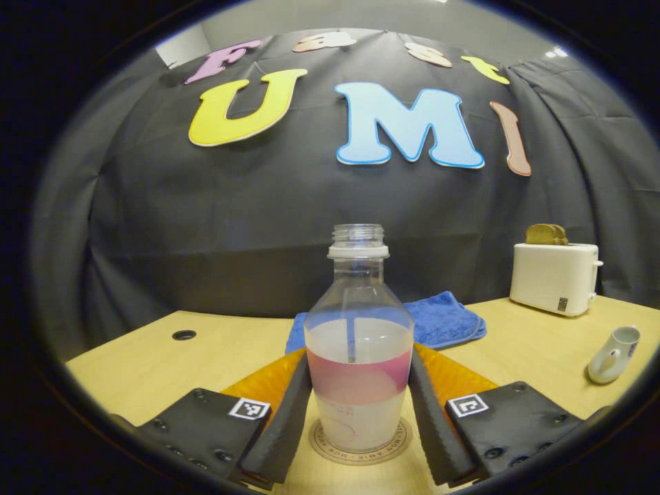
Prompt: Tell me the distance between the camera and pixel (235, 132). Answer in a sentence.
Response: The depth is 423 millimetres.

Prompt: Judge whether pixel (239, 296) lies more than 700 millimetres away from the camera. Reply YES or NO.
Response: NO

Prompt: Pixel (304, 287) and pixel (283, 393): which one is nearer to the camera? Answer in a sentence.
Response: Pixel (283, 393) is closer to the camera.

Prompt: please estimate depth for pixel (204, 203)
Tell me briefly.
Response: About 434 millimetres from the camera.

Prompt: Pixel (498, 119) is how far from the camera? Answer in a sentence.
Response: The depth is 412 millimetres.

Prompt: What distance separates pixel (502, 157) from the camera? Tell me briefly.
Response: Looks like 418 millimetres.

